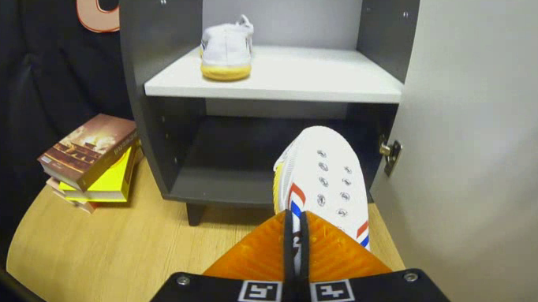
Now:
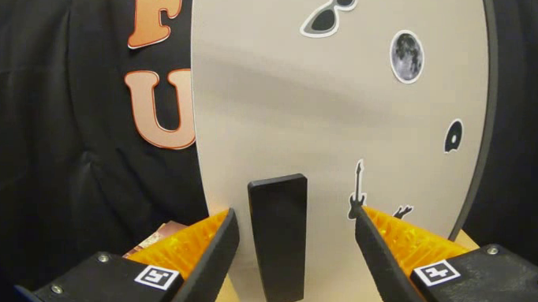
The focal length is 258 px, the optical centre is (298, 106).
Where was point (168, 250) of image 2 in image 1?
moved
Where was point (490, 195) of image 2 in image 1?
hidden
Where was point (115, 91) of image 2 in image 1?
out of view
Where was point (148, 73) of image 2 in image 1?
out of view
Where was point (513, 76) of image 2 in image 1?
out of view
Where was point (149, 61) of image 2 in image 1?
out of view
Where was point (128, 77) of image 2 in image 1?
out of view
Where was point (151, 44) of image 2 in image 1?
out of view
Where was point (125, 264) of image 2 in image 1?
on the gripper
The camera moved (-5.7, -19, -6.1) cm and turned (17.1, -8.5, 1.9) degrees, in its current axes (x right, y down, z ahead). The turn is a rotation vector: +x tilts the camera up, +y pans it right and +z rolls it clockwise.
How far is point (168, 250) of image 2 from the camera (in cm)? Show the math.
In image 1: it moved, so can't triangulate
Depth: about 9.0 cm
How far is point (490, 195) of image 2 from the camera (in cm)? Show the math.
In image 1: hidden, so can't triangulate
Depth: about 82.3 cm
